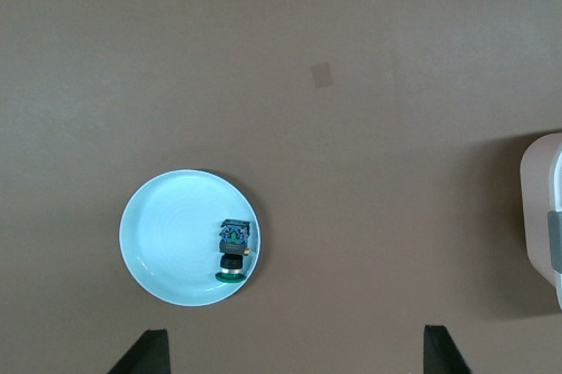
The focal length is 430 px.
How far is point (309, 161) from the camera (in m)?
0.575
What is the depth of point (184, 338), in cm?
60.2
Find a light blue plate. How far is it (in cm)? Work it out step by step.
Pixel: (170, 225)
Endpoints: (119, 238), (259, 238)
Size in the image = 259 - 119 = 140 px
Actual size ~ 18.5 cm
Depth = focal length * actual size / size in the image = 430 * 18.5 / 140 = 56.8 cm
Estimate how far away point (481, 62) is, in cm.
56.2
